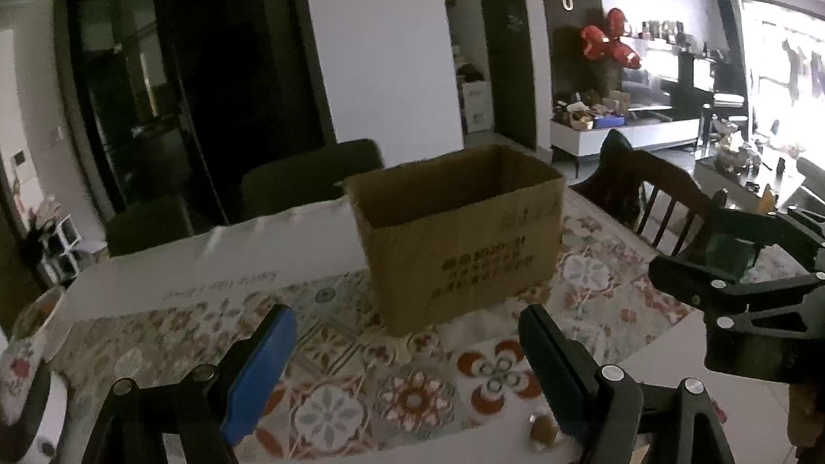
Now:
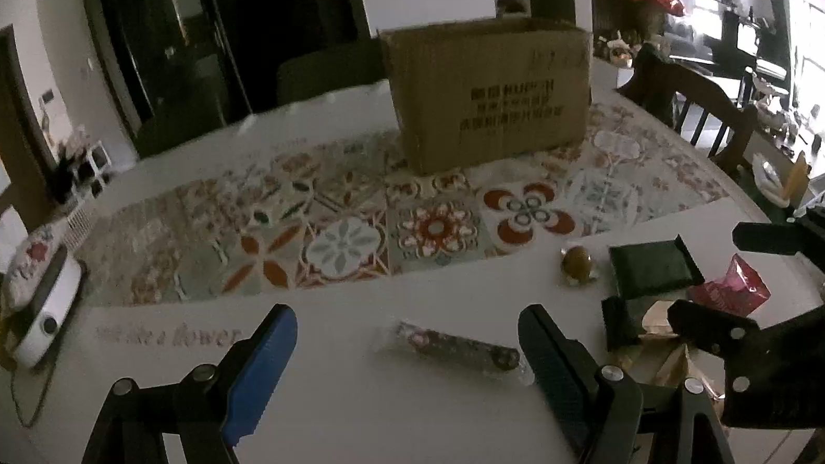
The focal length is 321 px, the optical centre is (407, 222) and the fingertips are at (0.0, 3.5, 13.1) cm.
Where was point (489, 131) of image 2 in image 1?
[460, 292]
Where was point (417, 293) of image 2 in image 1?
out of view
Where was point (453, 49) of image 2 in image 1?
[425, 227]
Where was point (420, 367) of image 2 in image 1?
out of view
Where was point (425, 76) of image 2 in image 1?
[395, 260]
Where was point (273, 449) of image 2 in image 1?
out of view
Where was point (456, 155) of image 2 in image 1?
[428, 315]
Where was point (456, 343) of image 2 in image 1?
out of view
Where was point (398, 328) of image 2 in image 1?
out of view
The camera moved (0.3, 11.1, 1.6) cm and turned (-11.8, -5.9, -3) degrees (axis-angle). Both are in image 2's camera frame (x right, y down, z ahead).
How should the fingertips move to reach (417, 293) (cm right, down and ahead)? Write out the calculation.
Match in image 1: out of view, so can't triangulate
Depth ≈ 24.4 cm
Right of the camera = (x − centre x) × depth ÷ focal length = (417 − 407) × 24.4 ÷ 321 = 0.8 cm
Down from the camera = (y − centre y) × depth ÷ focal length = (293 − 222) × 24.4 ÷ 321 = 5.4 cm
From the fingertips = (right, down, depth) − fingertips = (0.8, 5.4, 24.4) − (0.0, 3.5, 13.1) = (0.8, 1.9, 11.3) cm
Between the fingers? no
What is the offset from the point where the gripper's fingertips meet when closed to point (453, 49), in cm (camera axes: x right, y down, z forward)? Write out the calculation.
Match in image 1: (425, 227)
Lens distortion: too large to triangulate
Depth ≈ 27.0 cm
Right of the camera ≈ 4.4 cm
Down from the camera ≈ -16.3 cm
From the fingertips = (right, down, depth) − fingertips = (4.4, -16.3, 27.0) − (0.0, 3.5, 13.1) = (4.4, -19.8, 13.9) cm
Between the fingers? no
